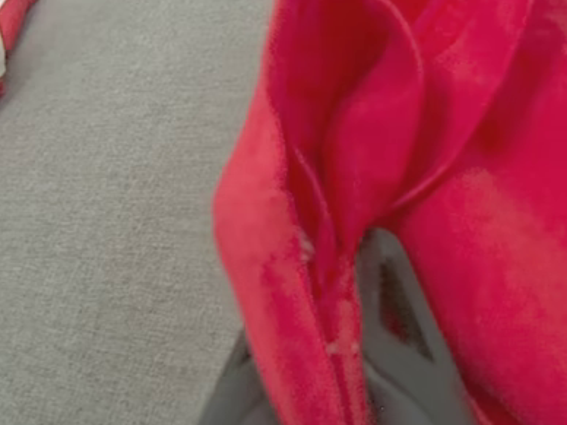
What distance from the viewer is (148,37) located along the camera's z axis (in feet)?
1.104

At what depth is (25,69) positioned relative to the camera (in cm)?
39.9

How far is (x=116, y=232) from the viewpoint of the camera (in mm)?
257

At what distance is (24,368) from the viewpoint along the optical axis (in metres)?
0.247

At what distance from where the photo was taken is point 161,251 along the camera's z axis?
0.237 m

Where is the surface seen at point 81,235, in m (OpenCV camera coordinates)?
(-0.073, 0.008, 0.268)

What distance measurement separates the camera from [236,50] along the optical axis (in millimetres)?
284

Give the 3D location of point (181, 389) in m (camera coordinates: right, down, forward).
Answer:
(-0.028, 0.048, 0.200)

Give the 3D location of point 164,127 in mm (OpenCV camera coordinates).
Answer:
(-45, -33, 280)

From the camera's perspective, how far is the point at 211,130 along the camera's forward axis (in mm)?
259

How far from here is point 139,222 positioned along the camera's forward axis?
0.829 feet

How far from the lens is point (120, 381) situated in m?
0.216
